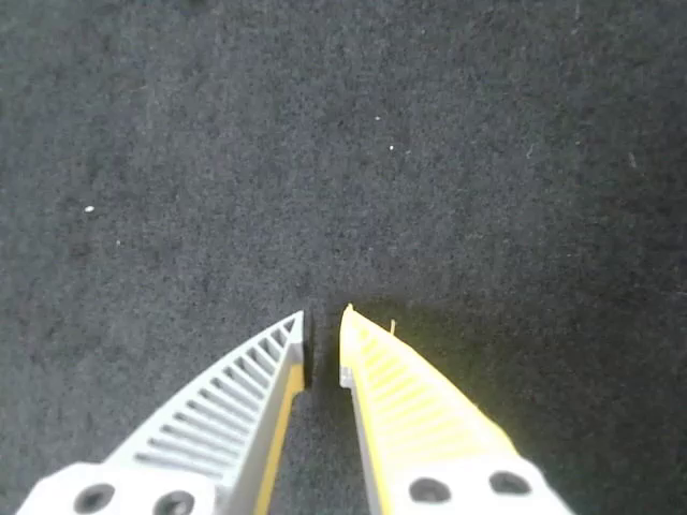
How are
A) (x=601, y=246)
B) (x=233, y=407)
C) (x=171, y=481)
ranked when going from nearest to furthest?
(x=171, y=481) < (x=233, y=407) < (x=601, y=246)

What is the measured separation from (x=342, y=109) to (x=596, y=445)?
4.42 inches

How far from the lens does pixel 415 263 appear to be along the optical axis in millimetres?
135

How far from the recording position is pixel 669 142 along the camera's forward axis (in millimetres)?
129

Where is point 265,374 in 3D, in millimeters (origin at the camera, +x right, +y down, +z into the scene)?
(-14, 25, 101)

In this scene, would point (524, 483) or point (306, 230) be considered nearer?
point (524, 483)

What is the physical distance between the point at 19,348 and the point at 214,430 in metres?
0.094

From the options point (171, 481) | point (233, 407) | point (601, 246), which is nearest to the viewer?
point (171, 481)

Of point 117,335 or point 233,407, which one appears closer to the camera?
point 233,407

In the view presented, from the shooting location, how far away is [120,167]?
14.6 cm

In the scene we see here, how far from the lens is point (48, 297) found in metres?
0.146

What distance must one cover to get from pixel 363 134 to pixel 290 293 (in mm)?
50

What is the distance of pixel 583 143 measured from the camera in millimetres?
132

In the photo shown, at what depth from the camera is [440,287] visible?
0.133 metres

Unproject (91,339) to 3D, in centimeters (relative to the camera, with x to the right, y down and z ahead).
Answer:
(-7.0, 2.6, 14.3)

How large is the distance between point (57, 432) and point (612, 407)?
153mm

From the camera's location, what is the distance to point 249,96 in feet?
0.471

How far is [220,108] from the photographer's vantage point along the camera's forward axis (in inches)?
5.68

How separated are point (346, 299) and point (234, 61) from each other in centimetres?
7.8

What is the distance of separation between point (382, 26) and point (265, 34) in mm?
34

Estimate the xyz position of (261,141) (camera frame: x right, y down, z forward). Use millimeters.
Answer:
(-21, -32, 142)

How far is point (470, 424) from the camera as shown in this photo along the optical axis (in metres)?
0.084
